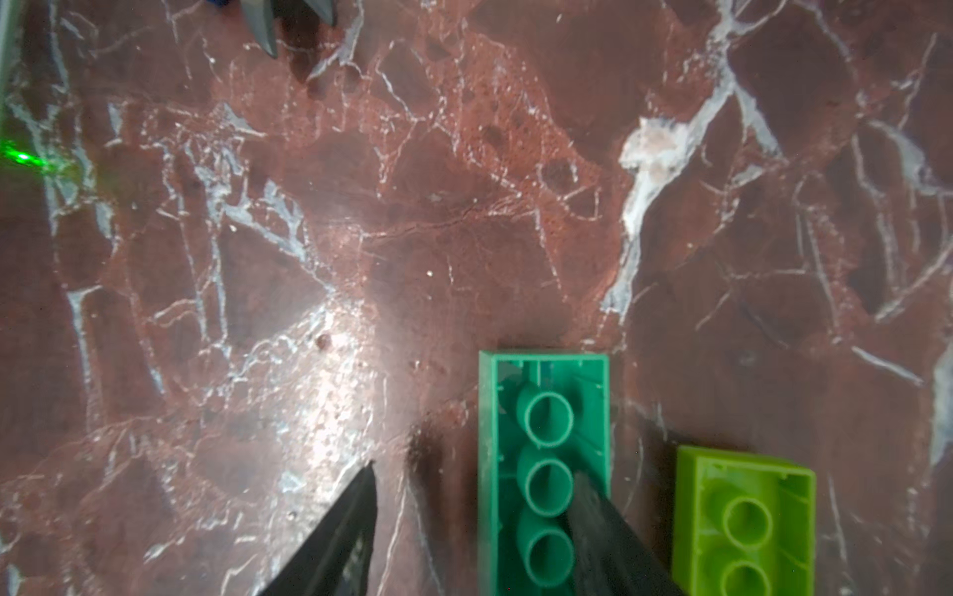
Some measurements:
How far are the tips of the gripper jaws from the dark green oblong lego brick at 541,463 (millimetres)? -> 22 millimetres
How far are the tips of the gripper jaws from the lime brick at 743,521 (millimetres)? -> 80 millimetres
